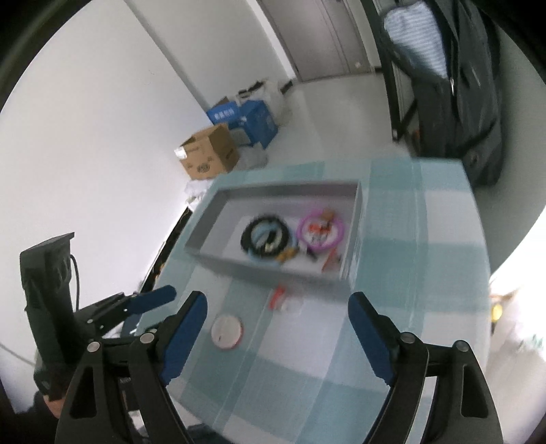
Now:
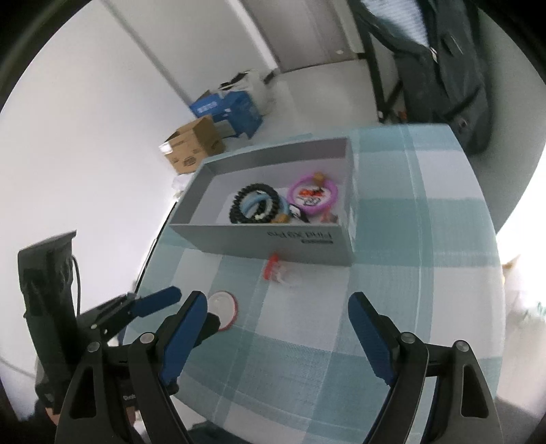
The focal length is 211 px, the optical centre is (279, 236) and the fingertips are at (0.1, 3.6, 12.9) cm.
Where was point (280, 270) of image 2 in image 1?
[284, 301]
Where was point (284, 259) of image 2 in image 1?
[289, 290]
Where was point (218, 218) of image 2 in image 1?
[230, 240]
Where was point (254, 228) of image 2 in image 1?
[262, 260]
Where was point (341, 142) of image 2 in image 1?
[351, 188]
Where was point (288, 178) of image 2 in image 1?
[299, 210]
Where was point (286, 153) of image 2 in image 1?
[298, 189]
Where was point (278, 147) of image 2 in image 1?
[290, 182]
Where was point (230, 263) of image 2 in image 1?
[238, 288]
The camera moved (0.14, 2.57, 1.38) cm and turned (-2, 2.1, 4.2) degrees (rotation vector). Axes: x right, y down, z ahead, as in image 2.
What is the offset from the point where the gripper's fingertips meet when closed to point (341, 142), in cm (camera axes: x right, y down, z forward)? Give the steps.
Match in image 1: (351, 188)
Lens distortion: too large to triangulate
Depth ≈ 17.1 cm
Right of the camera ≈ 5.6 cm
Down from the camera ≈ -8.4 cm
From the fingertips = (right, down, depth) - fingertips = (5.6, -8.4, 17.1) - (0.1, 3.6, 12.9) = (5.5, -12.0, 4.2) cm
If I closed now, would that point be between the fingertips? no
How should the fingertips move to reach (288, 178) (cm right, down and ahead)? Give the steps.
Match in image 1: (299, 210)
Lens distortion: too large to triangulate
Depth ≈ 23.2 cm
Right of the camera ≈ 1.1 cm
Down from the camera ≈ -6.6 cm
From the fingertips = (right, down, depth) - fingertips = (1.1, -6.6, 23.2) - (0.1, 3.6, 12.9) = (1.0, -10.2, 10.3) cm
If I closed now, would that point be between the fingertips? no
